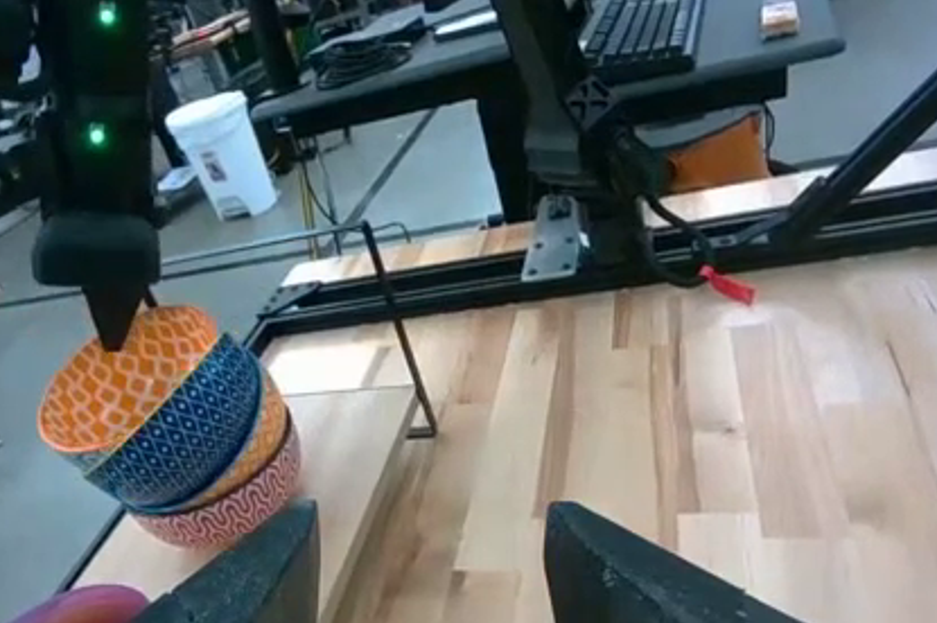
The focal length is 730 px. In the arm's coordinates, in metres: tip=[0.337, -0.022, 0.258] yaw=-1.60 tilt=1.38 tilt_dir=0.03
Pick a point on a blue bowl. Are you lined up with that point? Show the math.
Blue bowl: at (177, 452)
Where the gripper would land if it went straight down: below the image
Error right in the image ≈ -0.150 m
Error up in the image ≈ 0.235 m
Image right, in the arm's axes = (cos(yaw), sin(yaw)) = (cos(-1.60), sin(-1.60)) = (-0.029, -1.000)
Image up, in the arm's axes = (-sin(yaw), cos(yaw)) = (1.000, -0.029)
Move = error right × image right + error up × image up = -0.150 × (-0.029, -1.000) + 0.235 × (1.000, -0.029) = (0.239, 0.143) m
Target = tip + move = (0.337, -0.022) + (0.239, 0.143) = (0.576, 0.121) m
Distance to move = √(0.239² + 0.143²) = 0.279 m
Lined up (within 0.02 m)? 0.279 ≥ 0.02, so no
